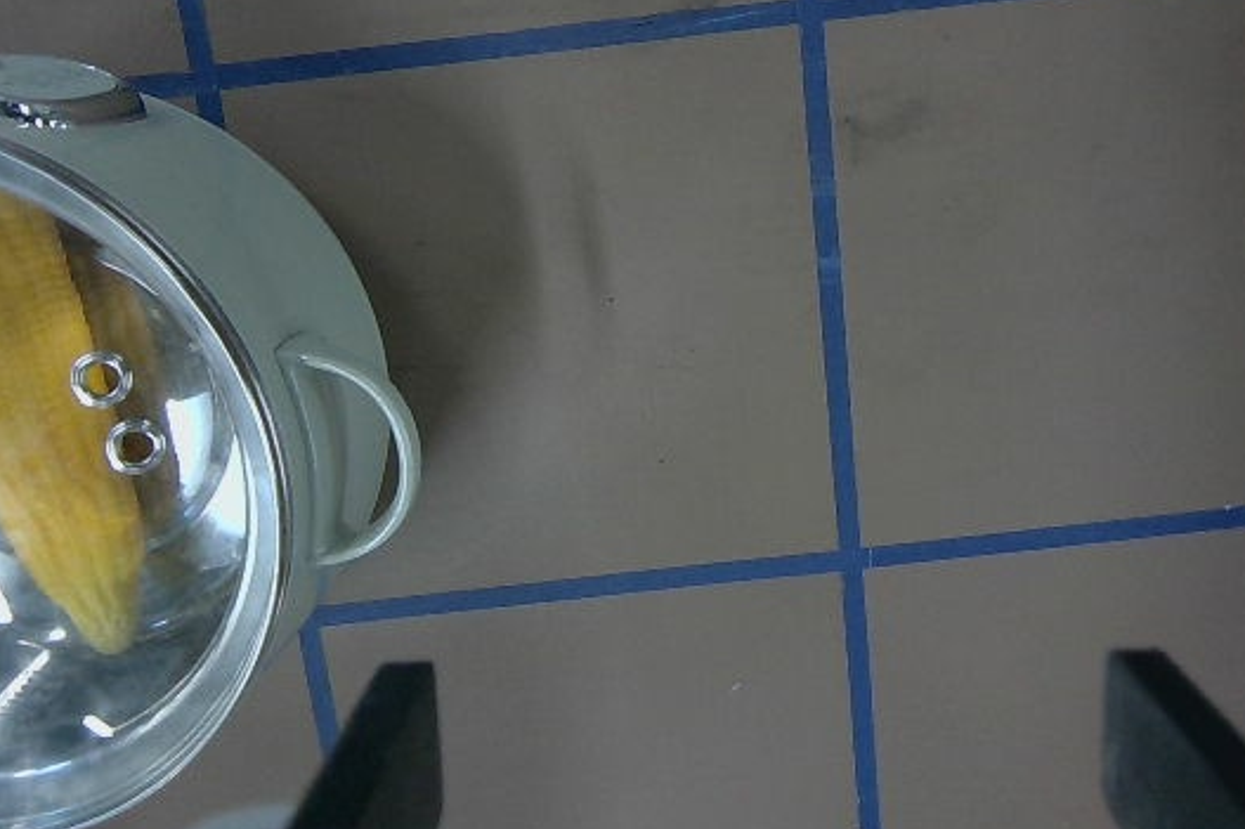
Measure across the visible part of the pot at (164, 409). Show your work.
Real size ≈ 22.3 cm
Edges: (170, 105), (170, 778)
Size in pixels = 778 - 105 = 673 px
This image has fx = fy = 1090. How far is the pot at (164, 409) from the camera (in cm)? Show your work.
Depth = focal length · real size / size in pixels = 1090 · 22.3 / 673 = 36.1 cm
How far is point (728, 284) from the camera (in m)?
0.461
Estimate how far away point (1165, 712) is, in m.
0.127
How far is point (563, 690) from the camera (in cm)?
49.9
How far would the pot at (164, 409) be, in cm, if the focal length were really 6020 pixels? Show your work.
Depth = focal length · real size / size in pixels = 6020 · 22.3 / 673 = 199.5 cm
